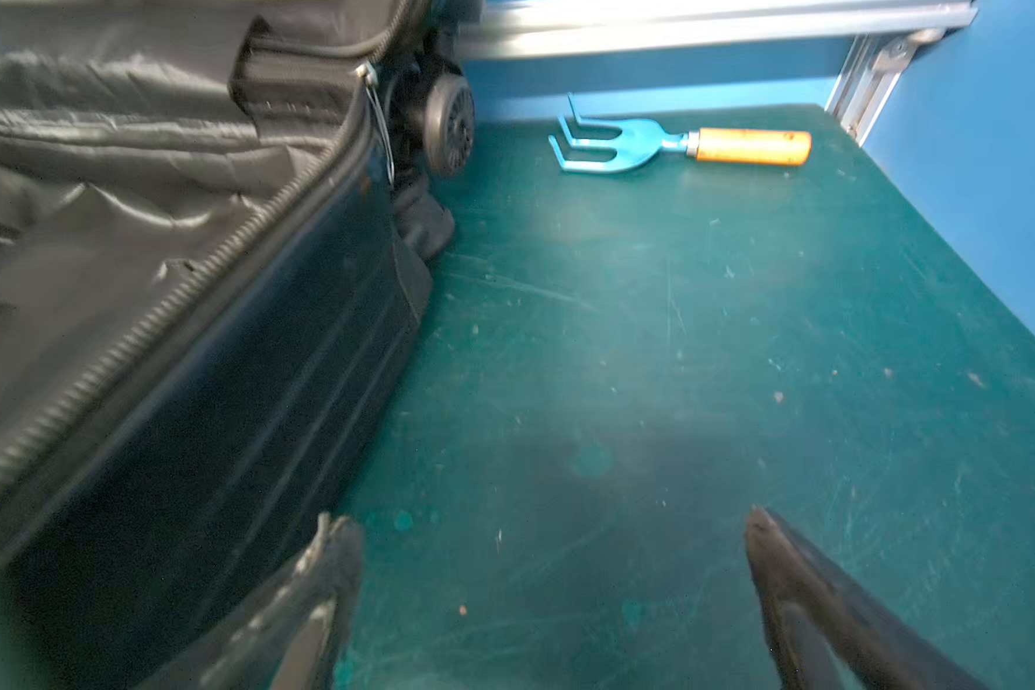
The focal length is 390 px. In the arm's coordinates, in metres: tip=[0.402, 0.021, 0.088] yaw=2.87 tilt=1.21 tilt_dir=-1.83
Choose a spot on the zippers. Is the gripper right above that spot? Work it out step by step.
Zippers: at (165, 311)
Going straight down, the gripper lands at: (548, 613)
Offset right in the picture ≈ -0.087 m
Offset up in the picture ≈ 0.038 m
Picture right, in the arm's axes = (cos(yaw), sin(yaw)) = (cos(2.87), sin(2.87)) = (-0.963, 0.268)
Picture up, in the arm's axes = (-sin(yaw), cos(yaw)) = (-0.268, -0.963)
Move = offset right * picture right + offset up * picture up = -0.087 * (-0.963, 0.268) + 0.038 * (-0.268, -0.963) = (0.074, -0.060) m
New position = tip + move = (0.402, 0.021) + (0.074, -0.060) = (0.476, -0.039) m
Length of the move = sqrt(0.074^2 + (-0.060)^2) = 0.095 m
Lined up (within 0.02 m)? 0.095 >= 0.02, so no
